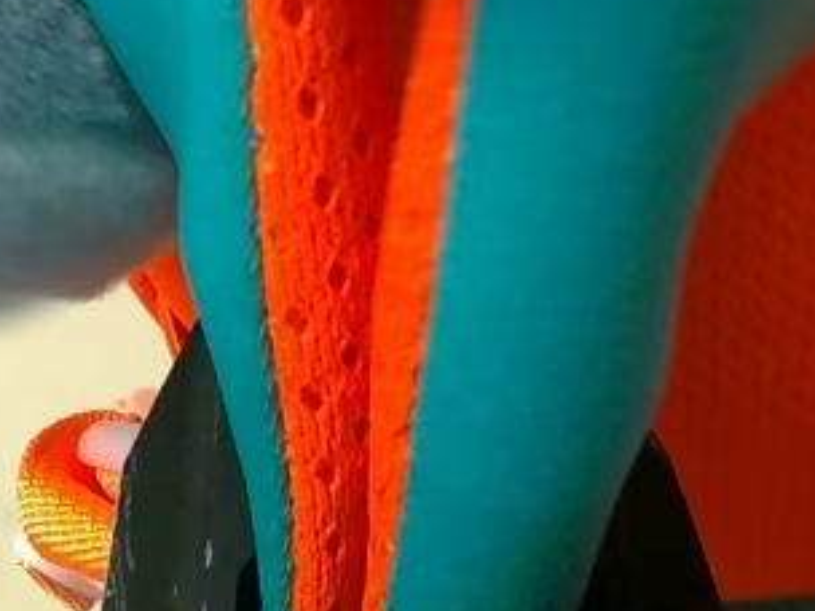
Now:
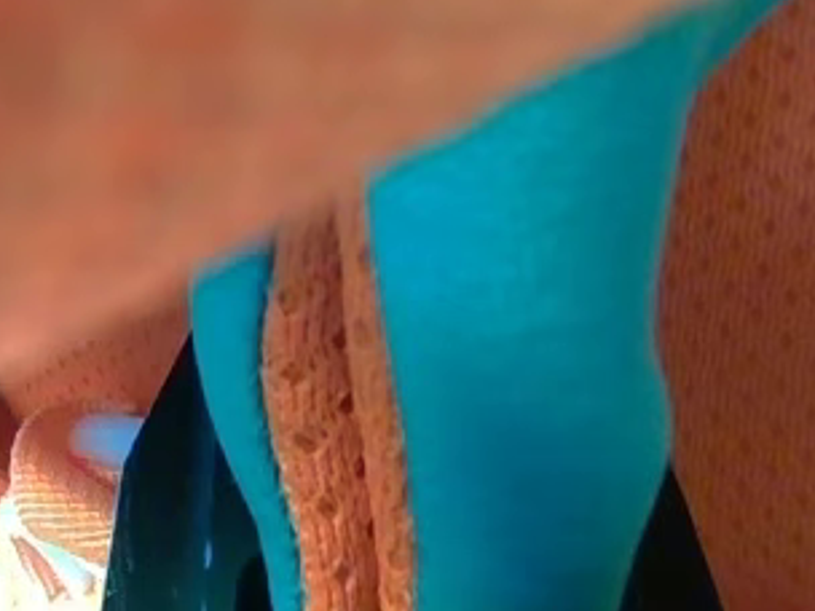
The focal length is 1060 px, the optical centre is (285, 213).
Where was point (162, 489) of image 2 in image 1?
on the gripper
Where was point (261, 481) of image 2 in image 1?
moved
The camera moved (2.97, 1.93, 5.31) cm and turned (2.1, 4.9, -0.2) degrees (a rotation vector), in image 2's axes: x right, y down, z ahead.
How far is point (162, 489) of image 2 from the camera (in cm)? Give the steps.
In image 1: it moves with the camera, so can't triangulate
Estimated depth ≈ 9.3 cm
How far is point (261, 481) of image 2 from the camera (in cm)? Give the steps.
In image 1: it moved, so can't triangulate
Estimated depth ≈ 8.3 cm
